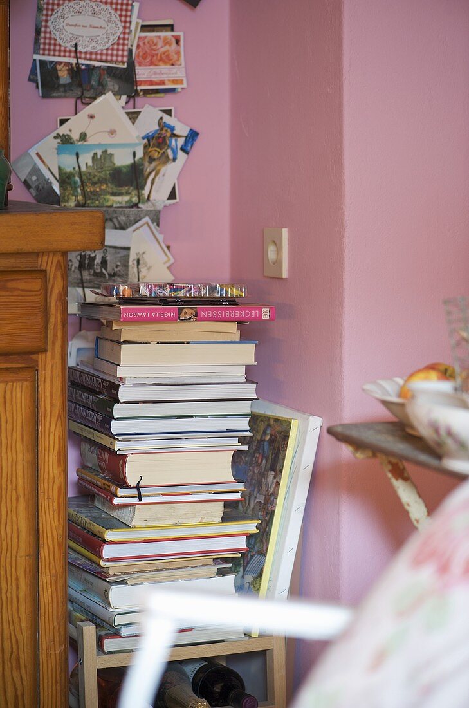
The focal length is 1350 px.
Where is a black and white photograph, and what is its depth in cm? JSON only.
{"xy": [98, 266], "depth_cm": 233.2}
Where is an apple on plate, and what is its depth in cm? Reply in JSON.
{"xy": [428, 376], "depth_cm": 162.4}
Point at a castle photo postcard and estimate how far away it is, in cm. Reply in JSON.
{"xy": [100, 174], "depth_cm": 231.3}
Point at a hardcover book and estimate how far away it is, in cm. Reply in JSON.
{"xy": [177, 312], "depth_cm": 204.0}
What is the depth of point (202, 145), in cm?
237.7
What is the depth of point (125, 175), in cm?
232.6
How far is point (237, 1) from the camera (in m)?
2.335
